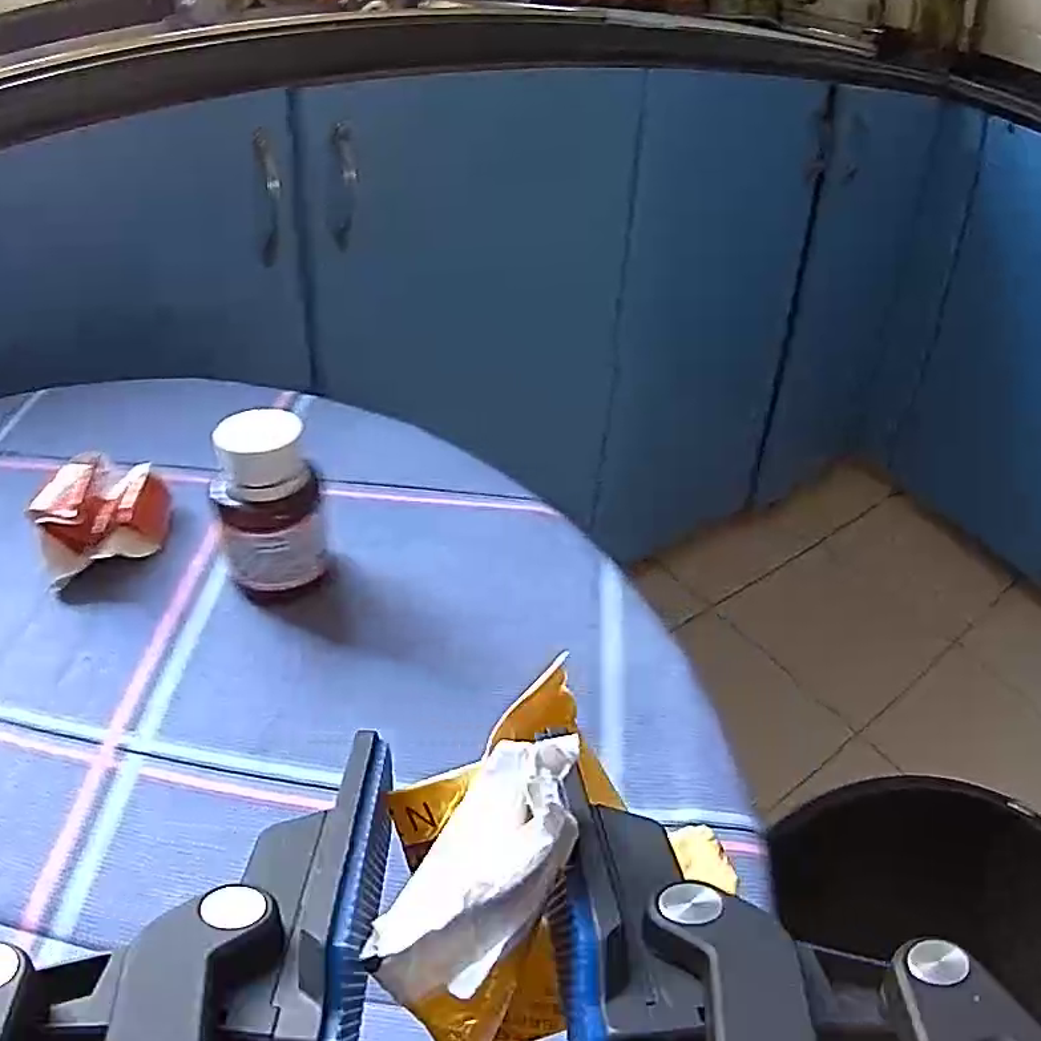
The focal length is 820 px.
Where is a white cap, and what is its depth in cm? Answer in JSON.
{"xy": [257, 443], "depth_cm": 28.4}
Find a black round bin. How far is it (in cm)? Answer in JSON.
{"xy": [884, 863], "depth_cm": 35.7}
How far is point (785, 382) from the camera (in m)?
1.155
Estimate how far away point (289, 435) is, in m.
0.287
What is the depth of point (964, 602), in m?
1.185
